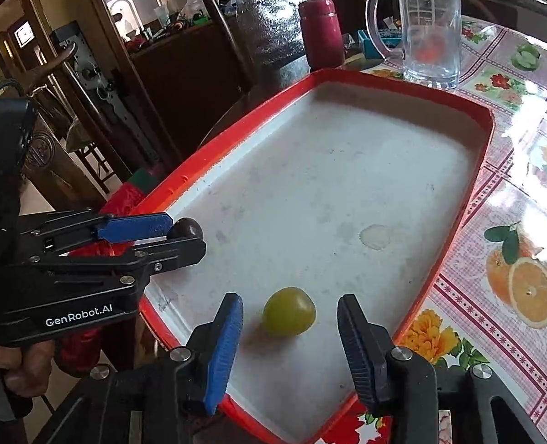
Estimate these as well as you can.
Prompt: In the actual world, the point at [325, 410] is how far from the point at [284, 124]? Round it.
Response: about 26 cm

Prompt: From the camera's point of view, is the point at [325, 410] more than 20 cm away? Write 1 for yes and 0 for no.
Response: 0

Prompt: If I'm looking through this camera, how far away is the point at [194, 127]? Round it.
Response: about 117 cm

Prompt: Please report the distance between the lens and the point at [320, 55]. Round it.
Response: about 43 cm

